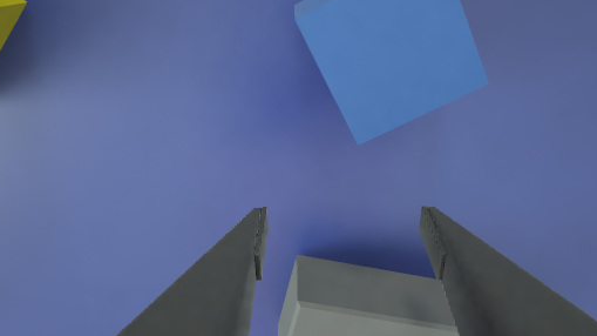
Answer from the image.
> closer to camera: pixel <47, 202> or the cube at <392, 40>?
the cube at <392, 40>
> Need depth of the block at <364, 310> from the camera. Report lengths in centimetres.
roughly 17.9 centimetres
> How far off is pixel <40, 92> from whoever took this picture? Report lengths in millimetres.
roughly 170 millimetres
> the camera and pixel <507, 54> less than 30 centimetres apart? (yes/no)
yes
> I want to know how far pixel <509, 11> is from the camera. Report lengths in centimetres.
roughly 15.9 centimetres
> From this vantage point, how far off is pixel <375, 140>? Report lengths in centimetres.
roughly 18.0 centimetres
